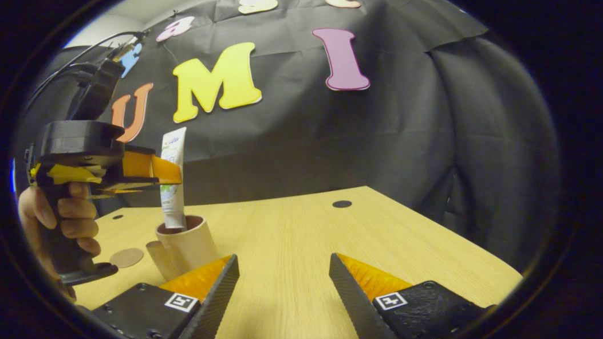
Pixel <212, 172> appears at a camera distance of 569 millimetres.
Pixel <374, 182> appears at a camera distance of 613 millimetres.
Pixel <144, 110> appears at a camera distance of 516 millimetres.
